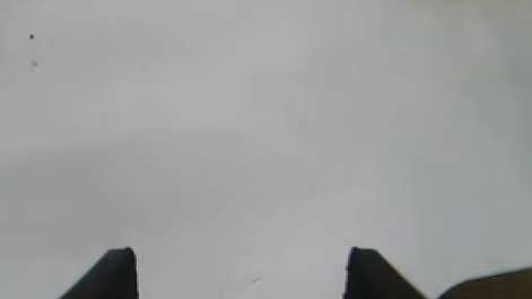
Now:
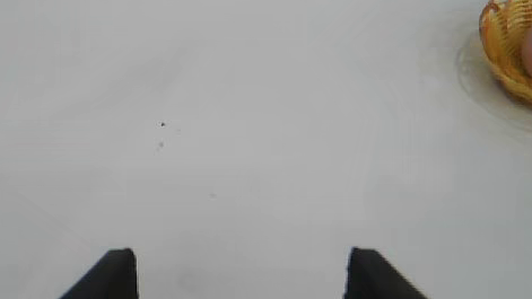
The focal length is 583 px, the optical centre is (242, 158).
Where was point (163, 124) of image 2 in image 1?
[32, 37]
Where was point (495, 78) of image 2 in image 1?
out of view
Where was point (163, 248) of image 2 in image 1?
[59, 184]
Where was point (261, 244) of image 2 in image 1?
[167, 160]
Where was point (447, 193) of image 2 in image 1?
[357, 71]
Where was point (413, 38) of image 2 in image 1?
out of view
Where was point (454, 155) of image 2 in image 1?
[361, 26]
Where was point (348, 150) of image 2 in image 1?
[248, 37]
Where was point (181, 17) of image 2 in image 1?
out of view
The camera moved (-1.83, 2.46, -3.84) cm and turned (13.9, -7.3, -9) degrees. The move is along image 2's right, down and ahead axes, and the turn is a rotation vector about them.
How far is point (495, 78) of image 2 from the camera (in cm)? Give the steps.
Match in image 1: out of view, so can't triangulate
Depth ≈ 44.8 cm
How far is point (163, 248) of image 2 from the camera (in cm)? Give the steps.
Match in image 1: (59, 184)
Lens distortion: small
With the camera's turn undone = (59, 184) rotated by (-13.9, 7.3, 9) degrees = (120, 303)
Disparity in y = 303 − 248 = 55 px
Pixels from centre = 303 − 158 = 145 px
Depth = (focal length × move down − pixels from centre × move ahead) ÷ disparity = (583 × 2.46 − 145 × (-3.84)) ÷ 55 = (1434.18 − (-556.8)) ÷ 55 = 1990.98 ÷ 55 = 36.2 cm
